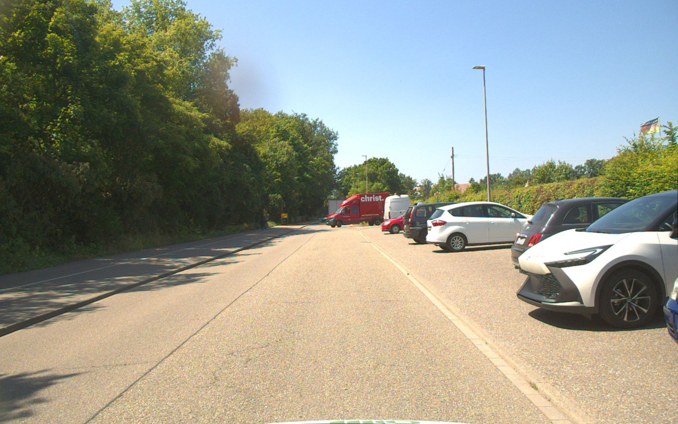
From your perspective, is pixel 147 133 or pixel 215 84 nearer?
pixel 147 133

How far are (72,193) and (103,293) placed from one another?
41.3ft

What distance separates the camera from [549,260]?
23.6ft

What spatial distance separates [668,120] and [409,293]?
9.95 meters

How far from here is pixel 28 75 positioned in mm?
23410

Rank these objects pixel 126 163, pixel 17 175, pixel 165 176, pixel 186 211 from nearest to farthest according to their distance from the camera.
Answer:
pixel 17 175
pixel 126 163
pixel 165 176
pixel 186 211

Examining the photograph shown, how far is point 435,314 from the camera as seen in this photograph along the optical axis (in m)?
8.38

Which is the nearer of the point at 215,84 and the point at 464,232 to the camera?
the point at 464,232

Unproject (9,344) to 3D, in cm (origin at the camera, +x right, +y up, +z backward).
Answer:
(-447, -173, -761)

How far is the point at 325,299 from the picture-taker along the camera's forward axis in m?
9.83

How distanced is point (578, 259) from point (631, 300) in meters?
0.73

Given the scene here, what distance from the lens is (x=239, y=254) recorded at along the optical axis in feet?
79.8

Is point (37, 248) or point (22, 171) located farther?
point (22, 171)

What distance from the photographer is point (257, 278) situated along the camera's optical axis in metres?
13.5

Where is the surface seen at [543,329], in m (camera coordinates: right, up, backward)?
(2.45, -1.42, -7.01)

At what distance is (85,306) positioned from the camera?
1085 cm

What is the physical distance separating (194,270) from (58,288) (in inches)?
199

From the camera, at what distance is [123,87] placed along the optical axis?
82.1 ft

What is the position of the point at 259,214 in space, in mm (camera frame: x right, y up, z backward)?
(-10472, -726, -70173)

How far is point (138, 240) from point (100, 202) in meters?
2.95

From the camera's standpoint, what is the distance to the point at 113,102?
2396 cm

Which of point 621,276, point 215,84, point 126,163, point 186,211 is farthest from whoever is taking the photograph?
point 215,84

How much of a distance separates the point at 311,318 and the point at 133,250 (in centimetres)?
2005
